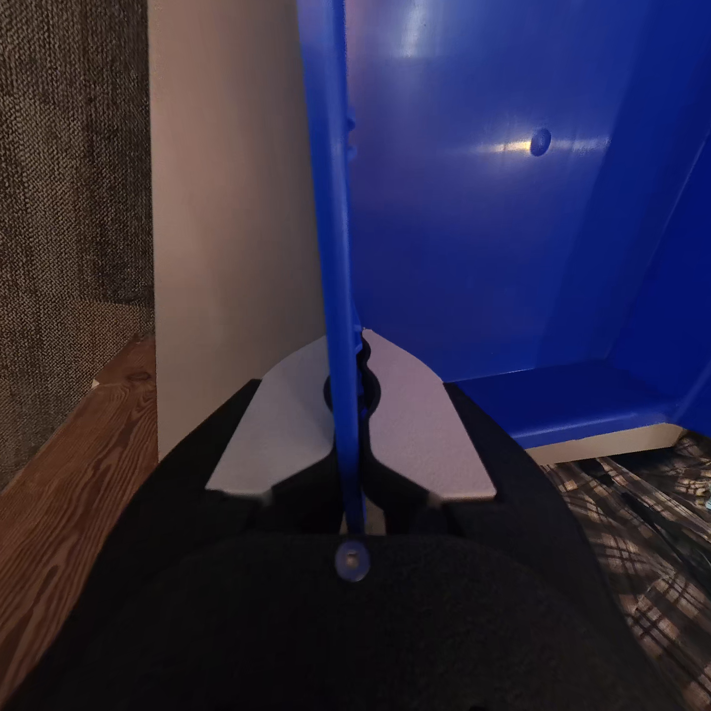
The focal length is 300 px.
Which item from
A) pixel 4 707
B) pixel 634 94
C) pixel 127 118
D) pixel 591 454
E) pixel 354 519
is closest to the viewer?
pixel 4 707

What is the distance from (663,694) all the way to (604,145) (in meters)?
0.196

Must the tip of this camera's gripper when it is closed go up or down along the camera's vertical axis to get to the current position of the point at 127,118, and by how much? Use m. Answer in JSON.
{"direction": "up", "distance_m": 0.522}

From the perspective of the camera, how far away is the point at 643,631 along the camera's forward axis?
1.166ft

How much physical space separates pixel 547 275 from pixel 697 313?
0.248 ft

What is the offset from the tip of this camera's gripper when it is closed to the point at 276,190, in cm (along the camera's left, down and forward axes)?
(4.7, -9.1, 3.8)

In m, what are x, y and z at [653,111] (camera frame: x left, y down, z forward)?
(-0.140, -0.115, 0.141)

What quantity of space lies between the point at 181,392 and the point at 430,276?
0.181m

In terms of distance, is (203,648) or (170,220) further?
(170,220)

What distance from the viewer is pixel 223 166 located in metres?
0.168

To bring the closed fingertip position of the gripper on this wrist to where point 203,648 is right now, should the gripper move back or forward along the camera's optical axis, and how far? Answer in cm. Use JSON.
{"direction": "back", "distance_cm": 10.4}

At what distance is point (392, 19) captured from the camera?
10.9cm

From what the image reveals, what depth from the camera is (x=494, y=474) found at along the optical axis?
68mm

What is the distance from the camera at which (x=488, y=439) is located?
7.6cm

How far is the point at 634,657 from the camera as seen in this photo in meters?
0.043

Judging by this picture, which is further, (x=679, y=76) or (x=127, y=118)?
(x=127, y=118)

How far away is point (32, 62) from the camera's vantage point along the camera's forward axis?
59.5cm

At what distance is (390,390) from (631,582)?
0.532m

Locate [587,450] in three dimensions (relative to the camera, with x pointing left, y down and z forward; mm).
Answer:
(-350, 144, 450)

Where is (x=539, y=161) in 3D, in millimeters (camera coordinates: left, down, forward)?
(-87, -92, 141)

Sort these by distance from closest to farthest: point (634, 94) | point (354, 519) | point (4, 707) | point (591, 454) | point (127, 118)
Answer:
point (4, 707)
point (354, 519)
point (634, 94)
point (591, 454)
point (127, 118)

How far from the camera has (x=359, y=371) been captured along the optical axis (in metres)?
0.121

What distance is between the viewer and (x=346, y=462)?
0.247 ft

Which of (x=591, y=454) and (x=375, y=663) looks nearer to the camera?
(x=375, y=663)

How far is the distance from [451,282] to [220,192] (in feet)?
0.465

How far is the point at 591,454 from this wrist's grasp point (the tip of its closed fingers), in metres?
0.509

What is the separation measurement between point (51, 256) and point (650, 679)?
1.057m
